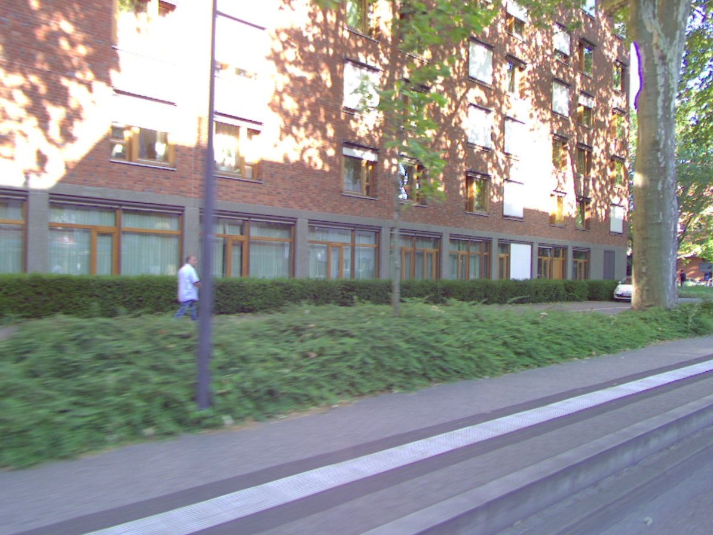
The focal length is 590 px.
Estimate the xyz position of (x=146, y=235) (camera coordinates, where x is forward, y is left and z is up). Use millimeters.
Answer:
(16854, 6159, 906)

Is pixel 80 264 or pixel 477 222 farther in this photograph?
pixel 477 222

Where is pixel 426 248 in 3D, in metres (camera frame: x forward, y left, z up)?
(26.23, -2.98, 0.79)

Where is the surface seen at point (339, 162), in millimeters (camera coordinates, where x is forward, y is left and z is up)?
(22108, 637, 3752)

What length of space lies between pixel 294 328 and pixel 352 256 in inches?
637

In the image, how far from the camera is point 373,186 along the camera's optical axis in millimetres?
23802

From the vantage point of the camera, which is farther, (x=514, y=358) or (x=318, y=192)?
(x=318, y=192)

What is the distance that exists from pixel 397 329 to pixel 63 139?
11.9 metres

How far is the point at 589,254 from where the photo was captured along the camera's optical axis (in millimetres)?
38285

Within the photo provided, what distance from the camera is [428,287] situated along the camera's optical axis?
2291 cm

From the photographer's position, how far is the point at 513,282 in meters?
27.4

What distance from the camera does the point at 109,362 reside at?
4909 millimetres

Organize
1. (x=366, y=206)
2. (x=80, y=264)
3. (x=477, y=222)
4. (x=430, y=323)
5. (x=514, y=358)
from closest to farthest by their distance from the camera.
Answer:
(x=430, y=323)
(x=514, y=358)
(x=80, y=264)
(x=366, y=206)
(x=477, y=222)

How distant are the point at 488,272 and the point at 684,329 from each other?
17039 millimetres

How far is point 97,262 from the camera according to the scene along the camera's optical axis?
15.7 m

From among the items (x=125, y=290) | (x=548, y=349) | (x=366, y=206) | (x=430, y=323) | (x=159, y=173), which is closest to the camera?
(x=430, y=323)

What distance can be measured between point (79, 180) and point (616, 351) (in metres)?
13.0

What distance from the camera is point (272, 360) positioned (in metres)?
6.08

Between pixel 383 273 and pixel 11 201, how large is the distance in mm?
13896

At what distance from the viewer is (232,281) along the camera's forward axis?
16.4 meters

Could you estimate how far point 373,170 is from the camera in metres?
23.8

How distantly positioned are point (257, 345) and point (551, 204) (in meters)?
30.8

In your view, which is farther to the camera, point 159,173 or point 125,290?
point 159,173
